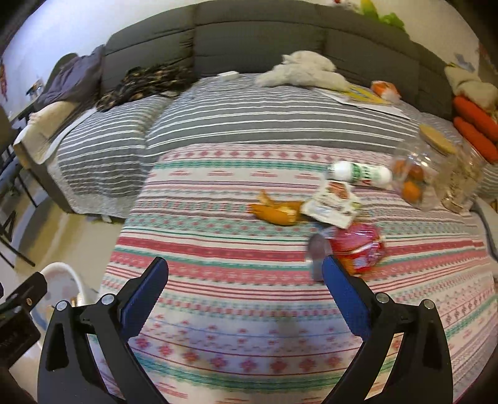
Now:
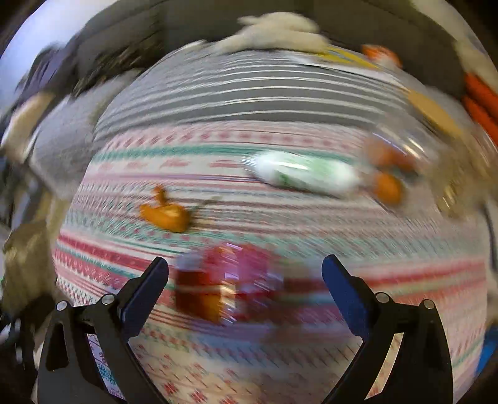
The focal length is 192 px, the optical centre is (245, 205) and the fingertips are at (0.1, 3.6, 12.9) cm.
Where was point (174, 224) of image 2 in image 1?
[289, 219]
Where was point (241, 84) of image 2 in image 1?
[303, 116]
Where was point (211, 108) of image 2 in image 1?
[281, 132]
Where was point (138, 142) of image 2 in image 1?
[215, 155]
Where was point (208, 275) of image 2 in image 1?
[342, 244]
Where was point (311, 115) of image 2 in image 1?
[354, 144]
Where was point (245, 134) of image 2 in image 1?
[314, 155]
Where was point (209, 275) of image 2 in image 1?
[342, 244]
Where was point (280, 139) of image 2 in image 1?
[338, 160]
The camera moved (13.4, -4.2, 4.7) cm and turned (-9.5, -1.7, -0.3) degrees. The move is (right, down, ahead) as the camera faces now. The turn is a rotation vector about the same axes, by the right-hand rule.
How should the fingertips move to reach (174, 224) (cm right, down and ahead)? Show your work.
Same point in image 1: (289, 219)
Lens distortion: small
With the camera's turn undone = (289, 219) rotated by (9.5, 1.7, 0.3) degrees = (295, 187)
Shift in x = 295 - 174 = 121 px
Pixels from centre = 295 - 245 = 50 px
Depth = (focal length * move right - pixels from centre * move ahead) / shift = (192 * 13.4 - 50 * 4.7) / 121 = (2572.8 - 235) / 121 = 2337.8 / 121 = 19.3 cm
Right of the camera: about -7.5 cm
Down from the camera: about 2.0 cm
Offset = (right, down, depth) - fingertips = (-7.5, 2.0, 19.3) - (0.1, 3.6, 12.9) = (-7.6, -1.6, 6.4) cm
Between the fingers? no
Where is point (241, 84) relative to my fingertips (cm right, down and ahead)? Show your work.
Same point in image 1: (303, 116)
Lens distortion: too large to triangulate
Estimated depth: about 26.5 cm
Right of the camera: about -0.5 cm
Down from the camera: about -19.6 cm
Offset = (right, down, depth) - fingertips = (-0.5, -19.6, 26.5) - (0.1, 3.6, 12.9) = (-0.6, -23.2, 13.6) cm
Between the fingers? no
